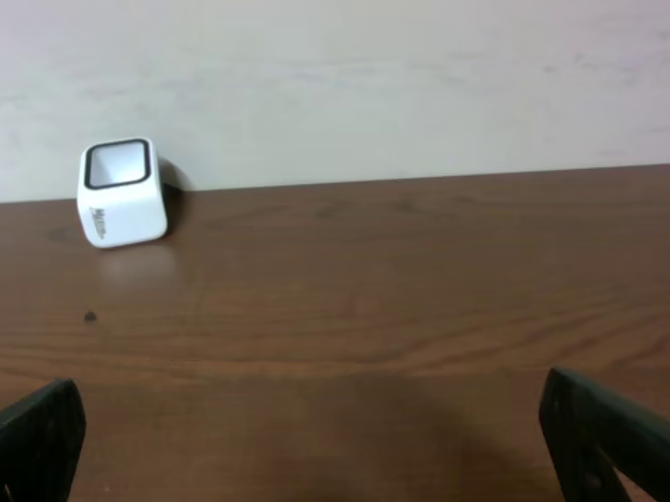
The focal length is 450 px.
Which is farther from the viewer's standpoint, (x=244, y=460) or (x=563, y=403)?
(x=244, y=460)

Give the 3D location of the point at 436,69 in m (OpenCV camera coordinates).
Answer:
(0.115, -0.208, 0.523)

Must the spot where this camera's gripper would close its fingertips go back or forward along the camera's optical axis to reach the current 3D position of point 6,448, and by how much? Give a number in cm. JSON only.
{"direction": "back", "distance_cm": 3.0}

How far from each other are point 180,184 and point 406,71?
0.318 metres

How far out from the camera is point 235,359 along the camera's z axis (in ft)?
1.091

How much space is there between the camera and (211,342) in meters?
0.349

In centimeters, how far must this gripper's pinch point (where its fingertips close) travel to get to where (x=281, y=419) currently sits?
20.6

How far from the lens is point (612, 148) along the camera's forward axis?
22.91 inches

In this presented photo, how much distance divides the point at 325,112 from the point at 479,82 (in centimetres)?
18.0

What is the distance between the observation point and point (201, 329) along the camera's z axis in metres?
0.362

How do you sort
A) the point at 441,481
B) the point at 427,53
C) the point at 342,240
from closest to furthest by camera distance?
the point at 441,481 < the point at 342,240 < the point at 427,53

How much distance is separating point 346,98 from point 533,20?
215mm

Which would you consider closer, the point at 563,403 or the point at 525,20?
the point at 563,403

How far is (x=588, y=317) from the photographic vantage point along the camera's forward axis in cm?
35.8

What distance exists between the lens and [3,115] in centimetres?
53.4

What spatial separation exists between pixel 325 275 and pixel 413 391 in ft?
0.489

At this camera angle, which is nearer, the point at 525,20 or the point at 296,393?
the point at 296,393

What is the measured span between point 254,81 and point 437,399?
1.330 feet

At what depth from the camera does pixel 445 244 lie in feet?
1.494

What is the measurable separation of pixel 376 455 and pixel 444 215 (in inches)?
12.05

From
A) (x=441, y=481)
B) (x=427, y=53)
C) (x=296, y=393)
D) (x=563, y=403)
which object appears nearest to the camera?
(x=563, y=403)

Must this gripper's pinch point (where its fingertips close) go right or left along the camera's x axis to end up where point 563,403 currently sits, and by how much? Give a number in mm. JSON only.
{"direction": "right", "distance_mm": 53}

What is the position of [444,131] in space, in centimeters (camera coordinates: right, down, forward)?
(13.3, -14.6, 56.3)

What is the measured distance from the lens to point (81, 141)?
0.555m

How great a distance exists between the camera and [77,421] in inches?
3.43

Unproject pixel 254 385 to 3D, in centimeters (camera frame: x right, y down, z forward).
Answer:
(-5.6, 9.3, 31.0)

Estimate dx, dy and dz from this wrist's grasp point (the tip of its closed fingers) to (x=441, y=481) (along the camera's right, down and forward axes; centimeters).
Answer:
(6.4, 9.0, 15.3)
